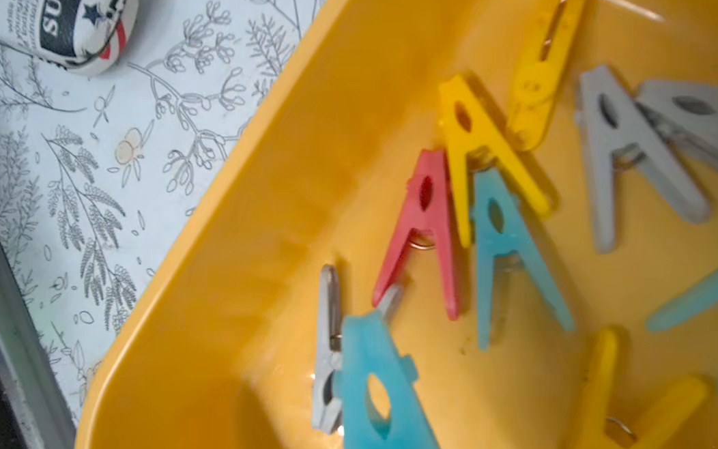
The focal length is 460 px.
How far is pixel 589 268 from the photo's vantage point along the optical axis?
15.4cm

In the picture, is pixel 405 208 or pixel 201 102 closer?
pixel 405 208

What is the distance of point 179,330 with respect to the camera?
14.0cm

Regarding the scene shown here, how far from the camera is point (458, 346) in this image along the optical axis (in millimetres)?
161

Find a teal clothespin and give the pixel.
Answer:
(379, 411)

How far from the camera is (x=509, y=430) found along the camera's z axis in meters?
0.152

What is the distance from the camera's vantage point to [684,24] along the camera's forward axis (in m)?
0.159

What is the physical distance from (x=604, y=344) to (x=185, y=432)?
5.66 inches

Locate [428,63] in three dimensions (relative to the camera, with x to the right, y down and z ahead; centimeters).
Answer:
(2.5, -5.4, 17.3)

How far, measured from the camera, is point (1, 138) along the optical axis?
9.66 inches

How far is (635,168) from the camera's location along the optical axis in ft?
0.510

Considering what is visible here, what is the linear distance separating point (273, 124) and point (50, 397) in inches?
7.19

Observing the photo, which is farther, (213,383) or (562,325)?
(213,383)

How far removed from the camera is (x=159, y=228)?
0.210 metres

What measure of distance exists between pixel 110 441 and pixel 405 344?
9.9 cm

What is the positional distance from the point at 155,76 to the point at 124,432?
0.155m

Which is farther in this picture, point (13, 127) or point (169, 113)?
point (13, 127)

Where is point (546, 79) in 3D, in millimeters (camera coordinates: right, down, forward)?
(63, -45, 160)
